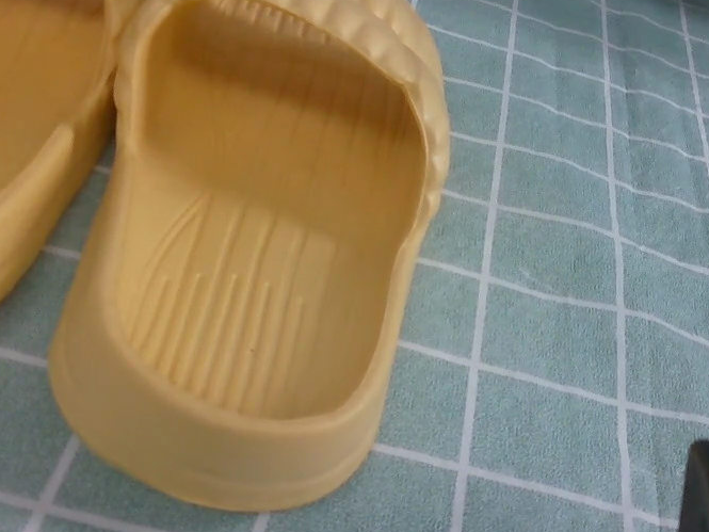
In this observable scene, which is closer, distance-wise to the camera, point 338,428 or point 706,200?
point 338,428

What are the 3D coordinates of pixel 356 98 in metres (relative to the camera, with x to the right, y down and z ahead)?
(0.001, -0.056, 0.326)

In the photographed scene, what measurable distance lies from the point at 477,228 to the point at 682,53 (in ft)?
0.646

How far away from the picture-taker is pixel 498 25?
1.384 feet

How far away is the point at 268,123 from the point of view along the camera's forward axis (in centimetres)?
31.1

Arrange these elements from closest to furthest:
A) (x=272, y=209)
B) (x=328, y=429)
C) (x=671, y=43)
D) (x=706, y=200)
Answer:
(x=328, y=429) → (x=272, y=209) → (x=706, y=200) → (x=671, y=43)

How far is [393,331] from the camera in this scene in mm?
236

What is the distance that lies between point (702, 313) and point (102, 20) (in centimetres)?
22.1

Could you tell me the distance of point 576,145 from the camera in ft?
1.208

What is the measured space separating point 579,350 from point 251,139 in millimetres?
121

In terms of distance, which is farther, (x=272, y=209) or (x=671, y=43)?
(x=671, y=43)

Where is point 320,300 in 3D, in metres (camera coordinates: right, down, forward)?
(-0.009, 0.009, 0.265)

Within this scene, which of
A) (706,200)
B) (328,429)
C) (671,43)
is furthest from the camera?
(671,43)

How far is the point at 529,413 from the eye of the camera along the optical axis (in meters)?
0.265

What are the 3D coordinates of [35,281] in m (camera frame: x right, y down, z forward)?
(-0.082, 0.004, 0.260)

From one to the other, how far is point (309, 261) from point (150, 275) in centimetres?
4.3

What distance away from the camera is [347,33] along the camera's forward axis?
0.277 meters

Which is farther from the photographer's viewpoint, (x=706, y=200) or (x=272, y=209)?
(x=706, y=200)

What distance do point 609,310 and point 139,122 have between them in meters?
0.154

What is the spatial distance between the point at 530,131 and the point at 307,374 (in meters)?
0.165

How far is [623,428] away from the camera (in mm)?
268

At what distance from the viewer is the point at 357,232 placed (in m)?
0.286

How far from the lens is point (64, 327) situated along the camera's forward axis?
22.6 cm
